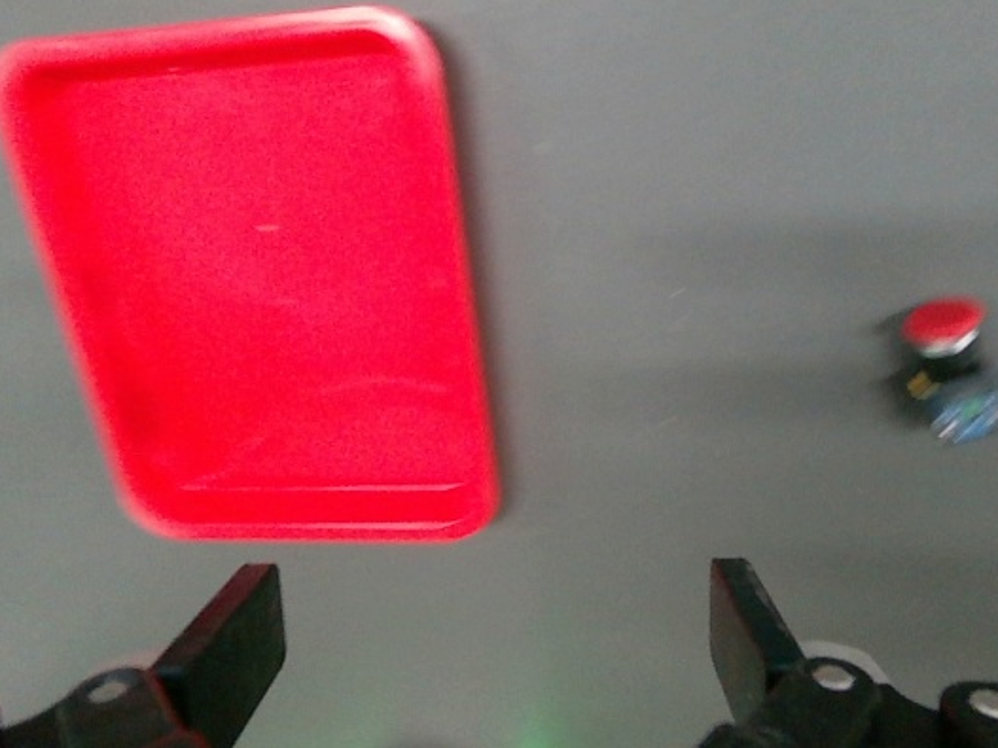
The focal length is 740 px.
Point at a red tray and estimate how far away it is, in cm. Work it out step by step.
Location: (239, 182)
Edge pixels: (207, 22), (275, 537)
Apparent size = sqrt((275 - 207)^2 + (537 - 22)^2) = 519 px
Actual size: about 33.2 cm
Depth = focal length * actual size / apparent size = 740 * 33.2 / 519 = 47.3 cm
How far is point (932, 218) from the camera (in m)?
0.41
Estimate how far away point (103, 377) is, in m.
0.49
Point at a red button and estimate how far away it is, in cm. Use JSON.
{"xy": [942, 322], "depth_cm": 40.4}
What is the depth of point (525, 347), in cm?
46.4
